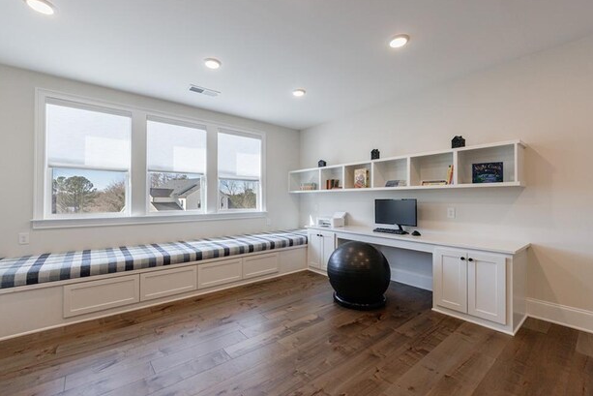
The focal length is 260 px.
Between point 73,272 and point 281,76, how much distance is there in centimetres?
305

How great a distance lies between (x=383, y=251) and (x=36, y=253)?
4.52 metres

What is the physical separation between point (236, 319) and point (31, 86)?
3.55 m

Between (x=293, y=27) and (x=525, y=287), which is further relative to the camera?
(x=525, y=287)

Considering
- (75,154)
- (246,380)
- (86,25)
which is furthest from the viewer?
(75,154)

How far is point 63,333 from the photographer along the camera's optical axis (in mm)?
2369

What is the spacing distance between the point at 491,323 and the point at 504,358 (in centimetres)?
54

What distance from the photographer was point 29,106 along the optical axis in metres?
2.97

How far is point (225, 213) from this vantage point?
178 inches

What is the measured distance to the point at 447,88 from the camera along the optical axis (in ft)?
11.2

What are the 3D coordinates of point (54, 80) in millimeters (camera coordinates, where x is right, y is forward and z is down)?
(-2921, 3119, -1410)

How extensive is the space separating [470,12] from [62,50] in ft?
12.4

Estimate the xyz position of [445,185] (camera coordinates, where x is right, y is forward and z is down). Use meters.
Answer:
(1.73, 3.08, -0.14)

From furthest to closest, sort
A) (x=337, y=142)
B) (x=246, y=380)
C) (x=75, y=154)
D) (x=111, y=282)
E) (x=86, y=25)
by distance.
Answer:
(x=337, y=142) → (x=75, y=154) → (x=111, y=282) → (x=86, y=25) → (x=246, y=380)

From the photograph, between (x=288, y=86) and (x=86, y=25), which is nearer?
(x=86, y=25)

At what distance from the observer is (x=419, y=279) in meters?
3.65

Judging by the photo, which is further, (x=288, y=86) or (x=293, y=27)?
(x=288, y=86)

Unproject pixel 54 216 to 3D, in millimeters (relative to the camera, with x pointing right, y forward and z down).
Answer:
(-2926, 3105, 225)

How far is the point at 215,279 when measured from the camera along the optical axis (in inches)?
136

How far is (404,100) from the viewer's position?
3842 millimetres

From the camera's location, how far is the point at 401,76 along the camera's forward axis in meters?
3.24

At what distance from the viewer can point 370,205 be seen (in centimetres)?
427

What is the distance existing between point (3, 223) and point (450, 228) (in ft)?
17.0
